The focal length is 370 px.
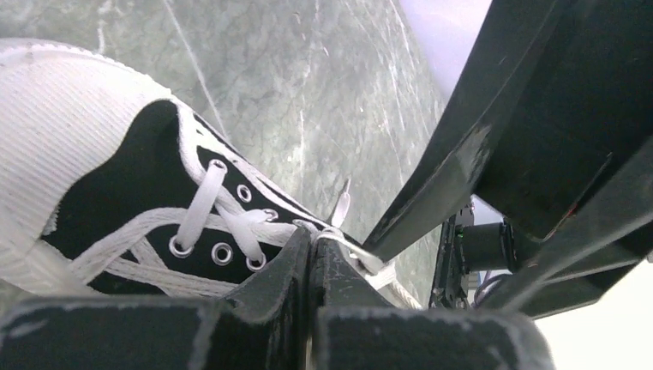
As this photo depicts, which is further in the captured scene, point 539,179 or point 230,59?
point 230,59

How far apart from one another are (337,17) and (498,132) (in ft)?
0.92

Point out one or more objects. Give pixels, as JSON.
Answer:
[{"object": "lace", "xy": [358, 253]}]

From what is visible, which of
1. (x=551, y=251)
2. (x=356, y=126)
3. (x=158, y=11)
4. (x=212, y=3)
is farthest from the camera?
(x=356, y=126)

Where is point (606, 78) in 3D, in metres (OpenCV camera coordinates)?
(0.095, -0.036, 0.124)

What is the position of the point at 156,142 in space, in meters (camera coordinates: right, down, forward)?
(-0.065, -0.016, 0.143)

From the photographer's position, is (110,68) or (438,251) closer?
(110,68)

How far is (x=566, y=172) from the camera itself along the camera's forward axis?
5.66 inches

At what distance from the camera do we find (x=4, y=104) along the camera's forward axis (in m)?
0.11

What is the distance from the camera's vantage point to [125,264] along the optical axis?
123 mm

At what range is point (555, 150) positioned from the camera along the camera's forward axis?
0.14 meters

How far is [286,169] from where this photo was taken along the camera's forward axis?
0.872 ft

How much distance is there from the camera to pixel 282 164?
0.26 metres

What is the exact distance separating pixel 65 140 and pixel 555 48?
0.564 ft

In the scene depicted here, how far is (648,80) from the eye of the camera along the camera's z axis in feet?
0.38

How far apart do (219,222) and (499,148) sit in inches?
4.84

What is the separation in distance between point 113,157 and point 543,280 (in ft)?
0.48

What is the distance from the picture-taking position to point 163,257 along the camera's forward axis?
13.0 cm
